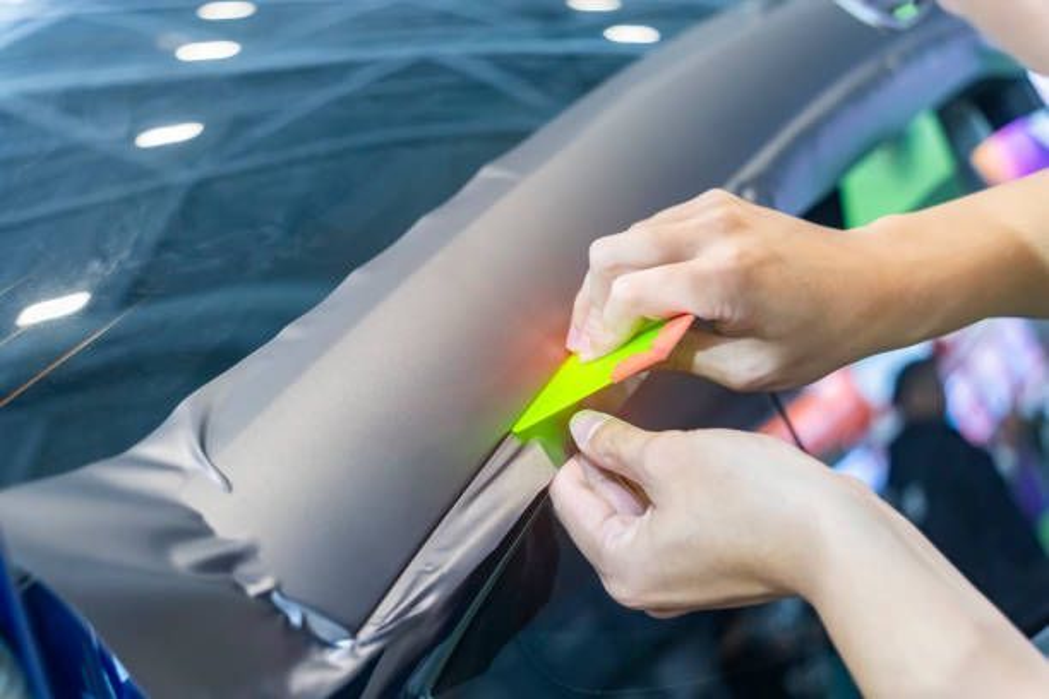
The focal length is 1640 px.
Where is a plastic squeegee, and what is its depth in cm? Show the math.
Position in the image: (604, 370)
Endpoints: (513, 427), (691, 321)
Size in pixels = sqrt((691 - 513)^2 + (427 - 321)^2) = 207 px
Physical size ≈ 8.5 cm
Depth = focal length * physical size / size in pixels = 1640 * 8.5 / 207 = 67.3 cm
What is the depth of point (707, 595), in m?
0.645
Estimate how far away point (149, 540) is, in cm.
59.0
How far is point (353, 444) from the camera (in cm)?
62.2
